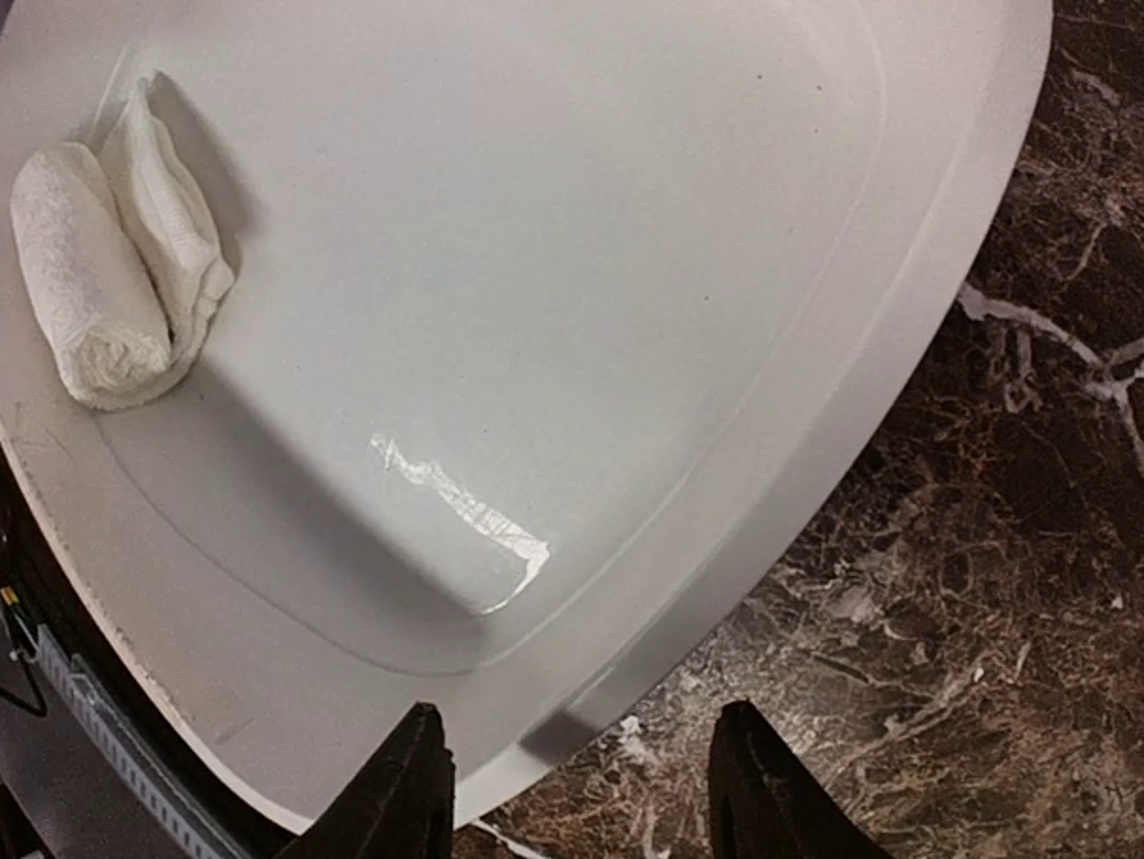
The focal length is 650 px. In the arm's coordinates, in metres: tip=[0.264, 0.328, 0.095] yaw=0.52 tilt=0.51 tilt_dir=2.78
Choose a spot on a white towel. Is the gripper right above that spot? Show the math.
White towel: pixel (125, 331)
Spot straight below the gripper: (585, 730)
Error right in the image ≈ -0.180 m
Error up in the image ≈ 0.073 m
Image right, in the arm's axes = (cos(yaw), sin(yaw)) = (cos(0.52), sin(0.52)) = (0.868, 0.497)
Image up, in the arm's axes = (-sin(yaw), cos(yaw)) = (-0.497, 0.868)
Move = error right × image right + error up × image up = -0.180 × (0.868, 0.497) + 0.073 × (-0.497, 0.868) = (-0.193, -0.026) m
New position = tip + move = (0.264, 0.328) + (-0.193, -0.026) = (0.071, 0.302) m
Distance to move = √((-0.193)² + (-0.026)²) = 0.195 m
Lined up (within 0.02 m)? 0.195 ≥ 0.02, so no
